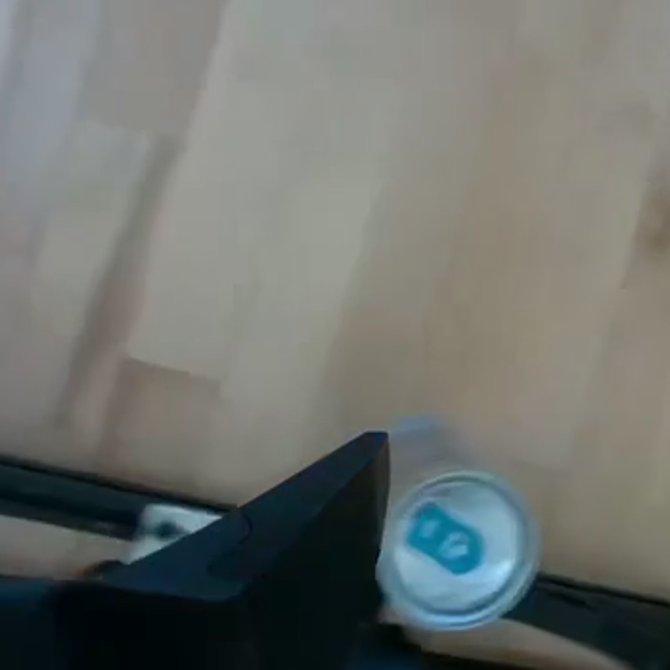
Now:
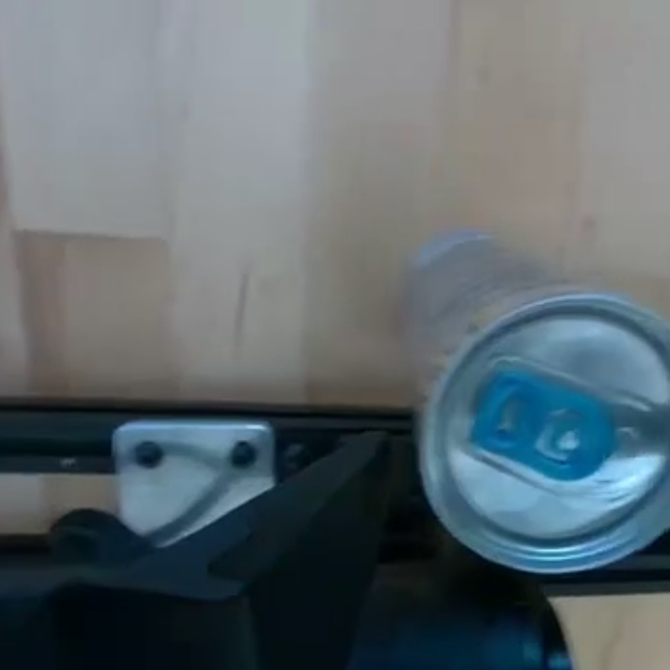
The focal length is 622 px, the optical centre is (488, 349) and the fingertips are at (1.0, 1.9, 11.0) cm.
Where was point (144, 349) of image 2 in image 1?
[182, 453]
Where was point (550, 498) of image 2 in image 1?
[447, 584]
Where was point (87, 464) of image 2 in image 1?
[116, 529]
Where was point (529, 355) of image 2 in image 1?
[446, 499]
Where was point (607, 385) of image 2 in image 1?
[482, 524]
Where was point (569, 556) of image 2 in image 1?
[455, 620]
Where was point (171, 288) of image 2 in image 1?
[214, 415]
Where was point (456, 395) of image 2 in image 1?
[403, 513]
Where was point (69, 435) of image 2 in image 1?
[108, 503]
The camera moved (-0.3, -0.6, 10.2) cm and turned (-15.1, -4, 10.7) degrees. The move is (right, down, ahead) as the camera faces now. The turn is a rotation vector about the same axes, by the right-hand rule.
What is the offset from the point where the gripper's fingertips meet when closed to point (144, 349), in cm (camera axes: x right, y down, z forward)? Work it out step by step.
Same point in image 1: (182, 453)
Lens distortion: small
Without the rotation = (182, 453) rotated by (15.1, 4, -10.7) degrees = (248, 337)
Parallax in x = 248 - 144 = 104 px
Pixels from centre = 248 - 488 = -240 px
Depth = (focal length * move right - pixels from centre * move ahead) / parallax = (622 * (-0.3) - (-240) * 10.2) / 104 = (-186.6 - (-2448)) / 104 = 2261.4 / 104 = 21.7 cm
Right of the camera = (x - centre x) * depth / focal length = (144 - 488) * 21.7 / 622 = -12.0 cm
Down from the camera = (y - centre y) * depth / focal length = (349 - 349) * 21.7 / 622 = 0.0 cm
From the fingertips = (right, down, depth) - fingertips = (-12.0, 0.0, 21.7) - (1.0, 1.9, 11.0) = (-13.0, -1.9, 10.7) cm
Between the fingers? no
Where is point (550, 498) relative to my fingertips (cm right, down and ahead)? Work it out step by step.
Same point in image 1: (447, 584)
Lens distortion: small
Without the rotation = (447, 584) rotated by (15.1, 4, -10.7) degrees = (519, 410)
Parallax in y = 410 - 498 = -88 px
Pixels from centre = 410 - 349 = 61 px
Depth = (focal length * move down - pixels from centre * move ahead) / parallax = (622 * (-0.6) - 61 * 10.2) / (-88) = (-373.2 - 622.2) / (-88) = -995.4 / (-88) = 11.3 cm
Right of the camera = (x - centre x) * depth / focal length = (550 - 488) * 11.3 / 622 = 1.1 cm
Down from the camera = (y - centre y) * depth / focal length = (498 - 349) * 11.3 / 622 = 2.7 cm
From the fingertips = (right, down, depth) - fingertips = (1.1, 2.7, 11.3) - (1.0, 1.9, 11.0) = (0.1, 0.8, 0.3) cm
Between the fingers? yes
